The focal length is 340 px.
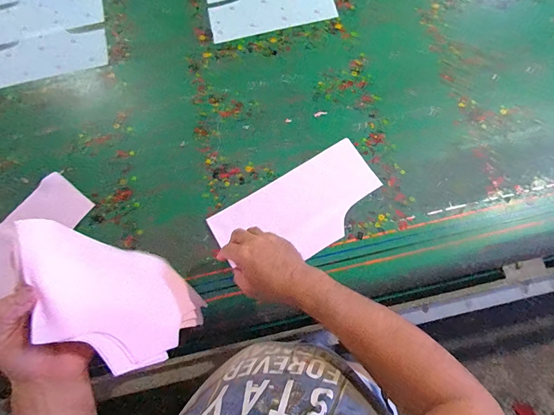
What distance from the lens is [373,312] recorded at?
0.418 m

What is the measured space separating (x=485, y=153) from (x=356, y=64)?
1.056ft

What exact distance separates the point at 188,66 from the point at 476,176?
2.107 feet

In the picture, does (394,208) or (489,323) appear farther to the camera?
(489,323)

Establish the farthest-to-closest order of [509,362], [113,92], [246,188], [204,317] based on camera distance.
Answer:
[509,362]
[113,92]
[246,188]
[204,317]

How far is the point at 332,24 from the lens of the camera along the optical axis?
75.2cm

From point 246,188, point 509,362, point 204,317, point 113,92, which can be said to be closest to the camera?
point 204,317

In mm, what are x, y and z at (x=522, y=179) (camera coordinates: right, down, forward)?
(472, -54, 625)

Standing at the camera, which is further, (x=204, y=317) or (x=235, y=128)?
(x=235, y=128)

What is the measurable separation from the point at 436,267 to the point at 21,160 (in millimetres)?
867

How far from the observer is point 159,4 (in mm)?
797

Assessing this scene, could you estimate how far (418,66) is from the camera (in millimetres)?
705

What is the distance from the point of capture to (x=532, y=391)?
127.9cm

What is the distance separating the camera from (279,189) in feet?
2.160

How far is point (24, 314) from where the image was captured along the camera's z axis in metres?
0.329

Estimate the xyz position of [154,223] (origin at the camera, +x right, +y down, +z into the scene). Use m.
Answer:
(-0.234, 0.031, 0.655)

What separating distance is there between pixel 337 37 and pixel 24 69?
69.7cm

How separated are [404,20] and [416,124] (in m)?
0.261

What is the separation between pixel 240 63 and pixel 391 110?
0.342 meters

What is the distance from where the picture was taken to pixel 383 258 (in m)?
0.615

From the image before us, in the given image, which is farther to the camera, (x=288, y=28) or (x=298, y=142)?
(x=288, y=28)

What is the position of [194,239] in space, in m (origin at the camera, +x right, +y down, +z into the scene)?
(-0.155, 0.061, 0.648)

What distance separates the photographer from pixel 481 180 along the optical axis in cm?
63.1
